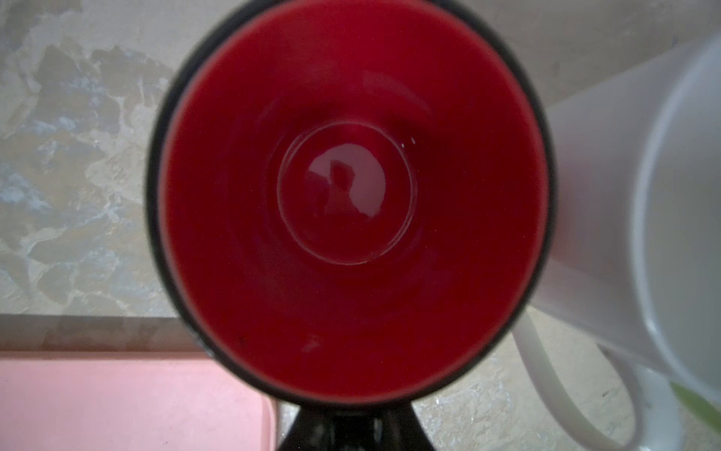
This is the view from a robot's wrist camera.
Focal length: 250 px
Query: Were the white mug at 629,282 moved across to the gripper's other side, would it appear left of the gripper in the image? Format: JSON
Result: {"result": "yes"}
Query: If the gripper's shell got scuffed by the white mug at 629,282, which side, right or left in the camera's view, would the scuff most likely be on? Format: JSON
Result: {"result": "right"}
Query: Does dragging the pink tray at 79,401 rightward take it away from the middle of the image? Format: JSON
Result: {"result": "no"}
